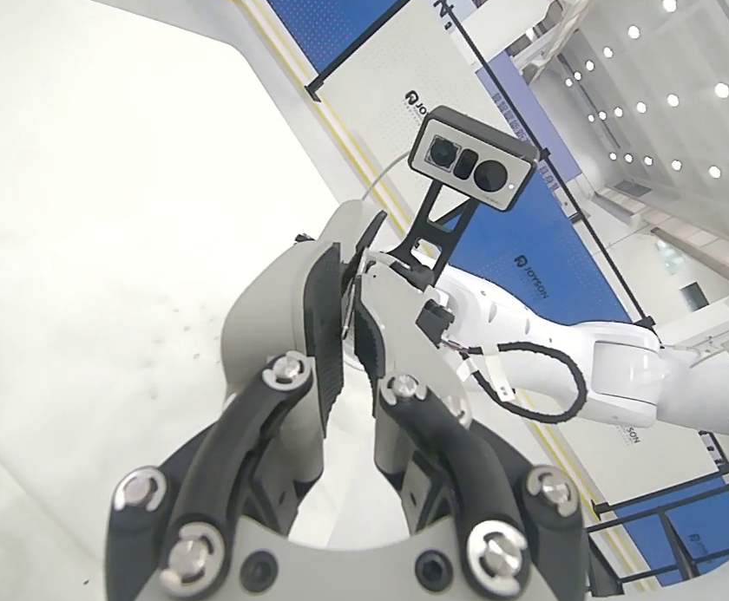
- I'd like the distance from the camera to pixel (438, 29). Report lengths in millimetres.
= 2761
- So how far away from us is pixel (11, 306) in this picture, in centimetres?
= 24.3
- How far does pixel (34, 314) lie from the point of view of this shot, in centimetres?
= 25.2
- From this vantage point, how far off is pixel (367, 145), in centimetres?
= 326.2
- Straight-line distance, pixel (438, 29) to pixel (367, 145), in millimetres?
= 940
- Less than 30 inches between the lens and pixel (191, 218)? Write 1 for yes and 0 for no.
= 1
